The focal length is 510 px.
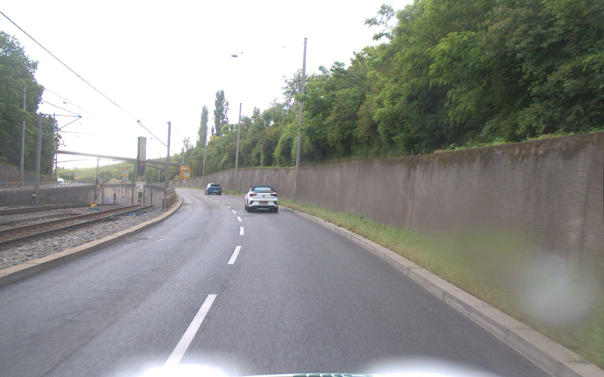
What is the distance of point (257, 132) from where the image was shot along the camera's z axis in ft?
226

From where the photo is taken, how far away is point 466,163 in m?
10.9

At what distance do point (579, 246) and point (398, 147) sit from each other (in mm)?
16025

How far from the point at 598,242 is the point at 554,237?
97cm

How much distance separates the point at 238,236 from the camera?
15.4m

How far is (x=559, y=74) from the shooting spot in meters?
9.38

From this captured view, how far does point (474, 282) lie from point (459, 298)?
493 mm

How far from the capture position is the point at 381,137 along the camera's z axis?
2331cm

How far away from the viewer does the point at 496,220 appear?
908 cm

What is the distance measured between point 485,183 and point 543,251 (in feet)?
8.27

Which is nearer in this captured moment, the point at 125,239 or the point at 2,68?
the point at 125,239

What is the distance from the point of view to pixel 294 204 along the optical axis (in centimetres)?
3157

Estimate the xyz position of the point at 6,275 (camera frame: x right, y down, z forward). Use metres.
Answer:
(-4.63, 1.32, 7.83)

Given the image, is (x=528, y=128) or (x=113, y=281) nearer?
(x=113, y=281)

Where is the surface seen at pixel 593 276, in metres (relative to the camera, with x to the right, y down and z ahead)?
(3.51, 1.07, 6.23)

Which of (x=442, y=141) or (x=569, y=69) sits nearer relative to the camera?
(x=569, y=69)

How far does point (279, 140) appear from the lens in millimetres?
45599

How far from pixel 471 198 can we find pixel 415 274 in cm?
247

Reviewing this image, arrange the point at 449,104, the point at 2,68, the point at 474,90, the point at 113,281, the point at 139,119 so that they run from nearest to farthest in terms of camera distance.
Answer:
the point at 113,281 → the point at 474,90 → the point at 449,104 → the point at 139,119 → the point at 2,68

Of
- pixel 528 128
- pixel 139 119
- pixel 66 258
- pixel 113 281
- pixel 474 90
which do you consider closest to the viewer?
pixel 113 281

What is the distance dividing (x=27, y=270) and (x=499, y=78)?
36.4 ft

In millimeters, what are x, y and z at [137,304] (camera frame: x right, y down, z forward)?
(-2242, 1505, 6726)

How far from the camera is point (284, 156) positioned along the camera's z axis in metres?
50.1
